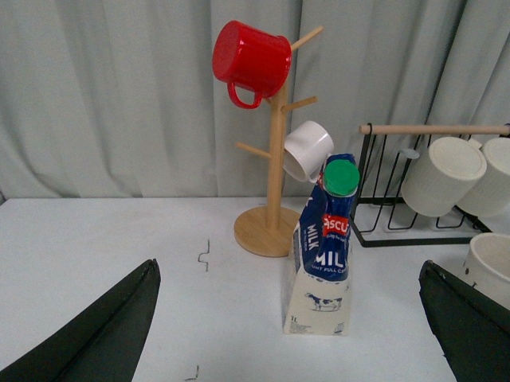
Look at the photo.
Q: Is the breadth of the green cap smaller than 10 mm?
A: no
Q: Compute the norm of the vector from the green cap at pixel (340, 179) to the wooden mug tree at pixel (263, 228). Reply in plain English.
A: Straight-line distance, the green cap at pixel (340, 179) to the wooden mug tree at pixel (263, 228): 265 mm.
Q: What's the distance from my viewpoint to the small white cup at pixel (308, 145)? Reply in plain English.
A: The camera is separated from the small white cup at pixel (308, 145) by 450 mm.
